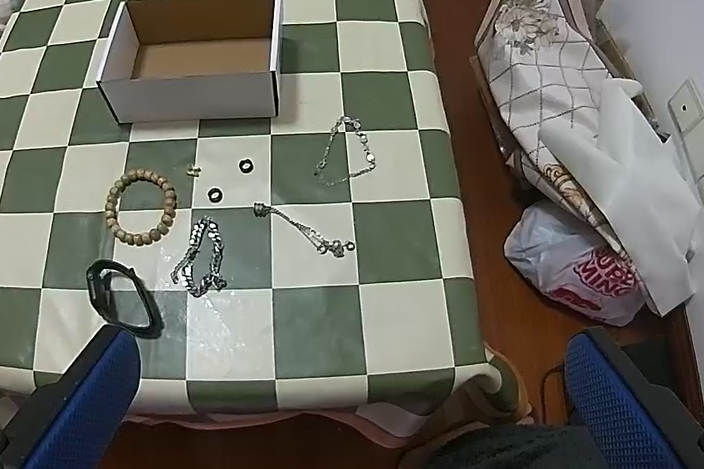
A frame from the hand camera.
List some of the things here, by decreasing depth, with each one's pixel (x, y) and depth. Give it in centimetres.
1. white plastic bag: [563, 257], 81.0 cm
2. silver chain bracelet: [212, 280], 43.4 cm

